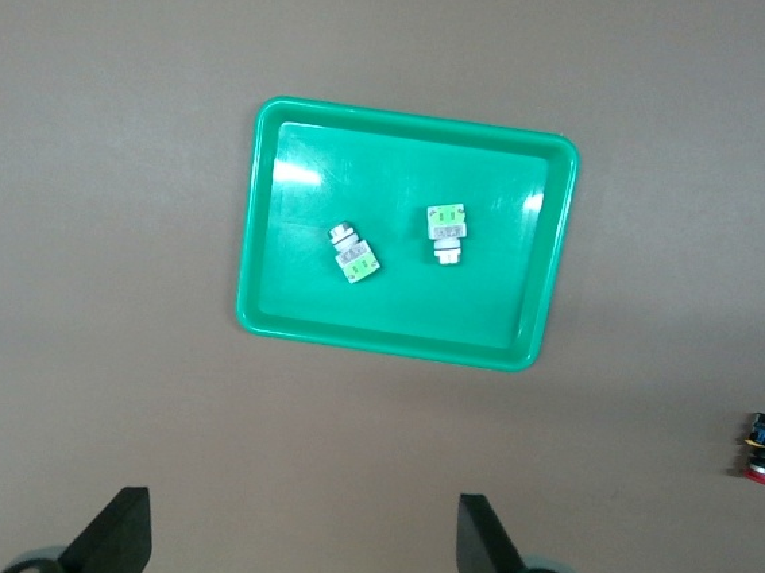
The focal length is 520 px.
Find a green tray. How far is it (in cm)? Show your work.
Location: (331, 165)
Edges: (247, 213), (559, 256)
Span in pixels = √((559 - 247)² + (256 - 213)²) = 315 px
Physical span ≈ 33.4 cm
Distance from the camera = focal length · physical span / span in pixels = 520 · 33.4 / 315 = 55.1 cm
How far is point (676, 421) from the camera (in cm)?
60.8
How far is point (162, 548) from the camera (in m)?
0.665
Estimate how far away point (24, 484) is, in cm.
65.4
